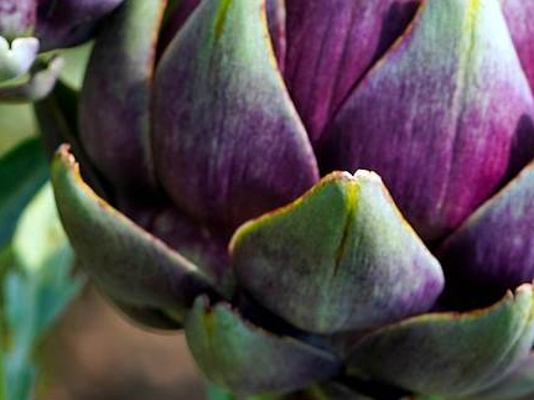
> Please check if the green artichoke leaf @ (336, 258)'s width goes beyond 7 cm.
no
